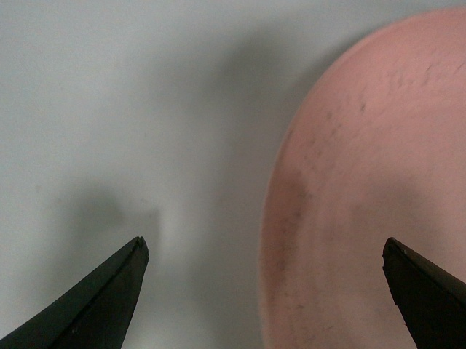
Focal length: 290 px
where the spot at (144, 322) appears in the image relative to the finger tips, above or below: Below.
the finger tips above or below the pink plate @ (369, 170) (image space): Below.
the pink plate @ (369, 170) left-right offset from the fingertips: Right: 54mm.
